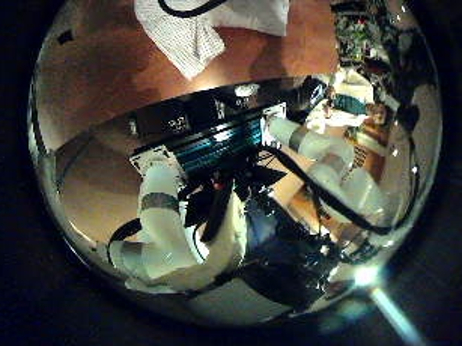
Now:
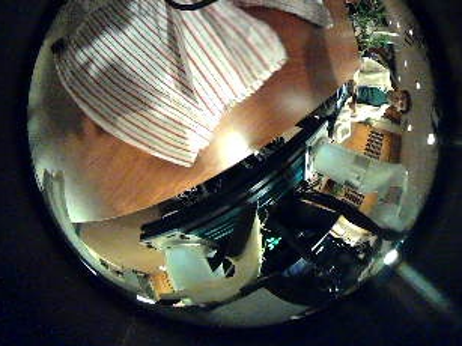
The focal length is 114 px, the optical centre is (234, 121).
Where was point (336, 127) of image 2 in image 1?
[307, 121]
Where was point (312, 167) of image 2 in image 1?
[267, 131]
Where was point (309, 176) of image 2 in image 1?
[265, 139]
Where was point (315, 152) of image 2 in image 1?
[269, 120]
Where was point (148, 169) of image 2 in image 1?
[174, 80]
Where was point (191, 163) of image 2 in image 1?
[191, 82]
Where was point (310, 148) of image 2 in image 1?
[265, 116]
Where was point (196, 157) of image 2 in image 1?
[193, 80]
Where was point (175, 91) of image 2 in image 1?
[192, 55]
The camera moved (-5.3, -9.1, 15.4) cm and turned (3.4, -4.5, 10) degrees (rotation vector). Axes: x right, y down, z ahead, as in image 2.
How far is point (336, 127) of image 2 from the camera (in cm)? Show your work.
Same point in image 1: (307, 121)
Lens distortion: too large to triangulate
Estimated depth ~ 56.8 cm
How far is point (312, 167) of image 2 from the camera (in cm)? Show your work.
Same point in image 1: (267, 131)
Lens distortion: too large to triangulate
Estimated depth ~ 27.9 cm
